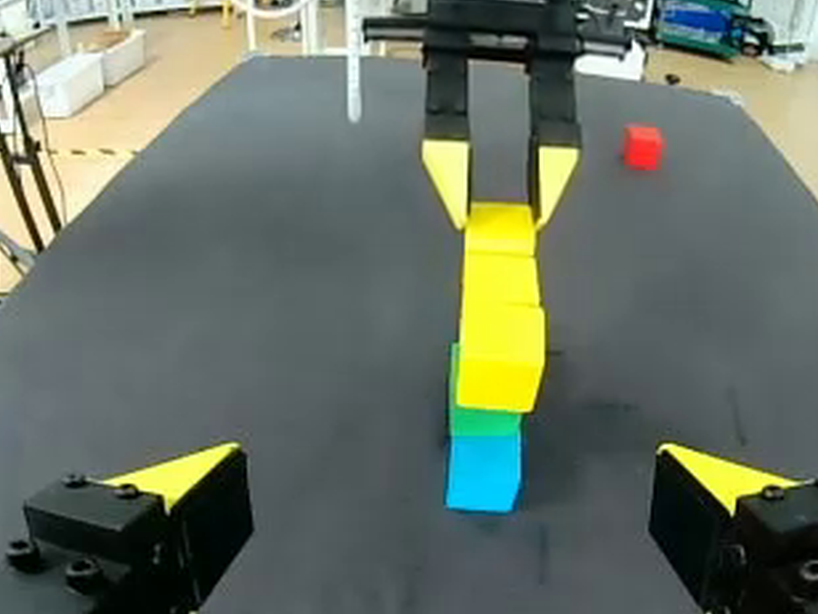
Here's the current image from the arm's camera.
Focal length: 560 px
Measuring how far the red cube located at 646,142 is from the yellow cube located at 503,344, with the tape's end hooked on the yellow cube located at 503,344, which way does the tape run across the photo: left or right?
Right.

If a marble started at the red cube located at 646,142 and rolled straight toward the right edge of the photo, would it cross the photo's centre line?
No.

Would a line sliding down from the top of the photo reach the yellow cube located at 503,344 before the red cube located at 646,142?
No.

